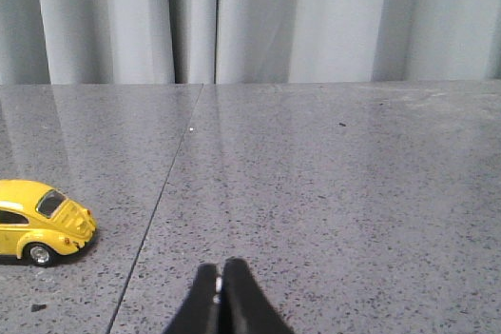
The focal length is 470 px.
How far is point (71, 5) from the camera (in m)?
0.673
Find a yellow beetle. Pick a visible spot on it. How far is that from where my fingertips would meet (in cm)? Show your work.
Where the fingertips would meet: at (230, 297), depth ≈ 11.7 cm
Yellow beetle: at (24, 218), depth ≈ 27.5 cm
Forward = object depth - fingertip depth = 27.5 - 11.7 = 15.8 cm
Right of the fingertips ≈ -11.7 cm
Down from the fingertips ≈ -0.3 cm
Total distance = √(forward² + right² + down²) = √(15.8² + (-11.7)² + (-0.3)²) = 19.7 cm
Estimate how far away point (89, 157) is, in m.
0.438
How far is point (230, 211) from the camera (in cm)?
33.6
